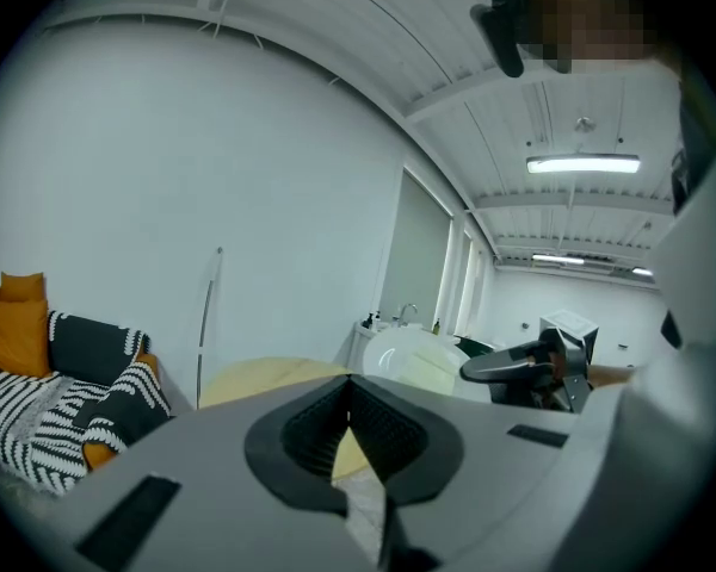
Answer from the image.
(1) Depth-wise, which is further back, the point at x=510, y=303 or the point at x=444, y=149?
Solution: The point at x=510, y=303.
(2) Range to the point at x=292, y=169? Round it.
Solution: 97 cm.
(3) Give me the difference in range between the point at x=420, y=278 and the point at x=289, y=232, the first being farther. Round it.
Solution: 115 cm.
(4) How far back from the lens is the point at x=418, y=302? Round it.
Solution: 218 cm.
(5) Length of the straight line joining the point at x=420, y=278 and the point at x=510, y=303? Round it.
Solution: 358 cm.
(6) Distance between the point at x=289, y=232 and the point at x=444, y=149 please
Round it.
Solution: 209 cm.
